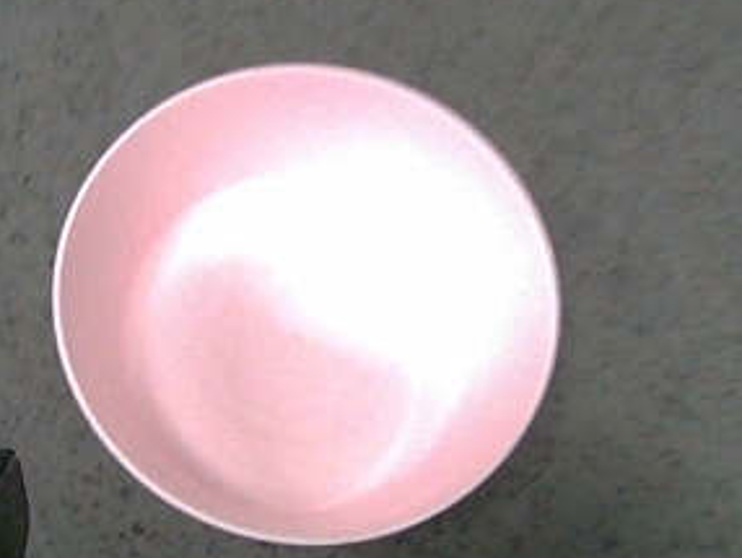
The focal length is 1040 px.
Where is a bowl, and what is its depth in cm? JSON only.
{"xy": [310, 291], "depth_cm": 29.3}
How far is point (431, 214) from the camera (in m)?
0.286
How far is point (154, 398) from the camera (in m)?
0.268
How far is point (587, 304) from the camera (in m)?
0.307
